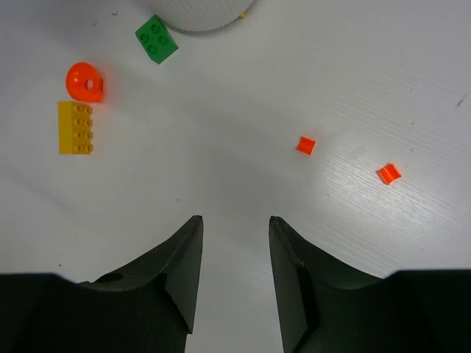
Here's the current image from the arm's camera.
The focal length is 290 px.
- Would a gripper moving from the green brick near (x=154, y=37) to the tiny orange-red block near (x=390, y=173) need to go leftward in the frame?
- No.
- A pointer held at the green brick near (x=154, y=37) should indicate the tiny orange-red block near (x=390, y=173). Which way in the image does it aim horizontally, left or right?
- Right.
